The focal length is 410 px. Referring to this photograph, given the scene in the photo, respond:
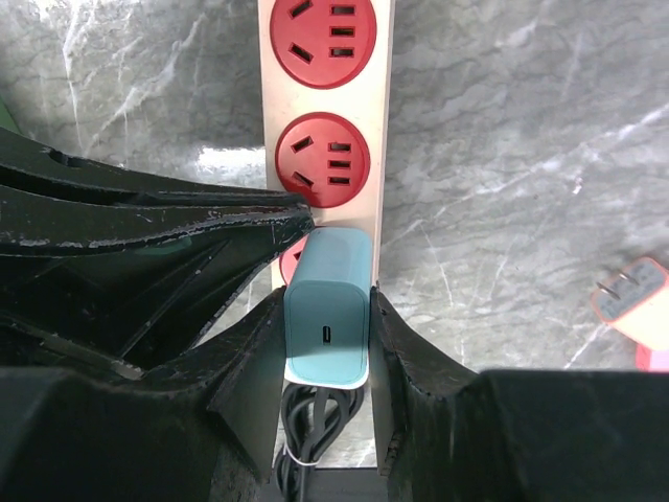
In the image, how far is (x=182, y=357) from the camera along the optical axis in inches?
3.45

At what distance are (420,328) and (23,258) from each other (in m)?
0.231

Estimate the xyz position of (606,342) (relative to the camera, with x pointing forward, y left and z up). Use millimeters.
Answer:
(278, -181, -64)

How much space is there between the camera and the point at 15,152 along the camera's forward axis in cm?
10.2

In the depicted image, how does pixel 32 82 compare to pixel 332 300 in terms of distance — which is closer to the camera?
pixel 332 300

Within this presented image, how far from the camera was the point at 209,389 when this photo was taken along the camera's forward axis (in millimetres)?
68

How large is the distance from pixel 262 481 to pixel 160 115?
176 millimetres

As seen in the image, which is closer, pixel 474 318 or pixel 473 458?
pixel 473 458

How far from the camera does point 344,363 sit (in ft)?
0.441

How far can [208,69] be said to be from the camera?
193 millimetres

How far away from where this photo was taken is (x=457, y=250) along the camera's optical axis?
0.796ft

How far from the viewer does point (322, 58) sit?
0.129m

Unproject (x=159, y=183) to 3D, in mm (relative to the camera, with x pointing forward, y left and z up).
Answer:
(127, 57, 20)

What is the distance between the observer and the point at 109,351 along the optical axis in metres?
0.120

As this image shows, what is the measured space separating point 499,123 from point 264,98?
119 mm

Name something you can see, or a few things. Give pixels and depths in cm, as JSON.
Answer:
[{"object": "plug", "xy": [327, 303], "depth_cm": 12.7}]

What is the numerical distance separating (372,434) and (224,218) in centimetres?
28.9

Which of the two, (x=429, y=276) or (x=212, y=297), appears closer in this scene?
(x=212, y=297)
